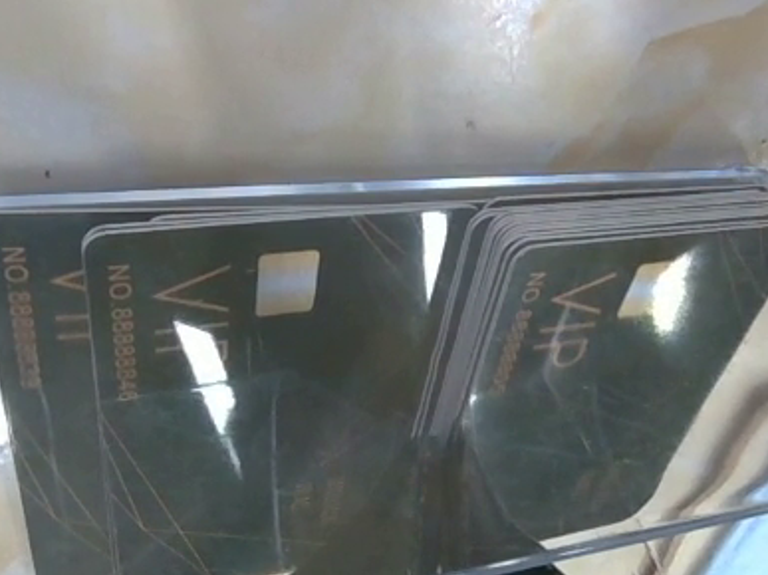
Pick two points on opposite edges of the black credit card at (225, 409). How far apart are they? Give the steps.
True size: about 4.9 cm
Opposite edges: (102, 418), (415, 396)
Apparent size = sqrt((415 - 102)^2 + (418 - 396)^2) = 314 px
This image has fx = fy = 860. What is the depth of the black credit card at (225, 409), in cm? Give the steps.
Depth = focal length * true size / apparent size = 860 * 4.9 / 314 = 13.4 cm
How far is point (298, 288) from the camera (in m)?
0.123
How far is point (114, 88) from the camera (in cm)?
10.0
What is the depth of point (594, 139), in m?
0.129
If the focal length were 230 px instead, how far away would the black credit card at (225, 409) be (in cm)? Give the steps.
Depth = focal length * true size / apparent size = 230 * 4.9 / 314 = 3.6 cm
